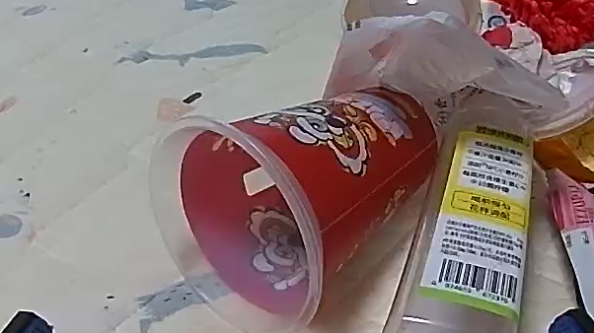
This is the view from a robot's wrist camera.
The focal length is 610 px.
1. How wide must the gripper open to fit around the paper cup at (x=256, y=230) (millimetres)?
78
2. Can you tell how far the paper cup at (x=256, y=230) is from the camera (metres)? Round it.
0.28
